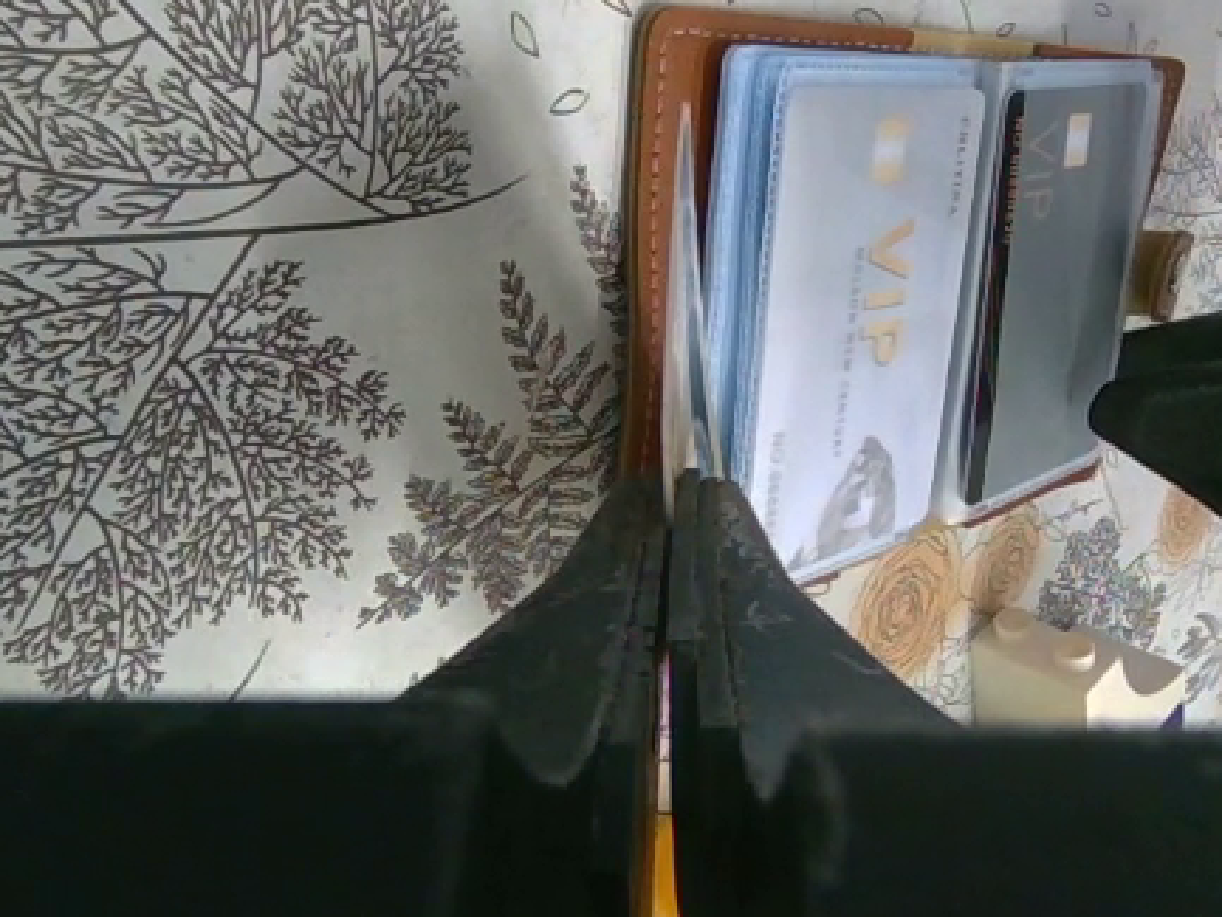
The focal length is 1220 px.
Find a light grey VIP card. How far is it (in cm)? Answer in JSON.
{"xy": [876, 167], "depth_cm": 20.4}
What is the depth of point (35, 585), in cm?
13.7
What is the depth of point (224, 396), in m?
0.148
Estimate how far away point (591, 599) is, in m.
0.098
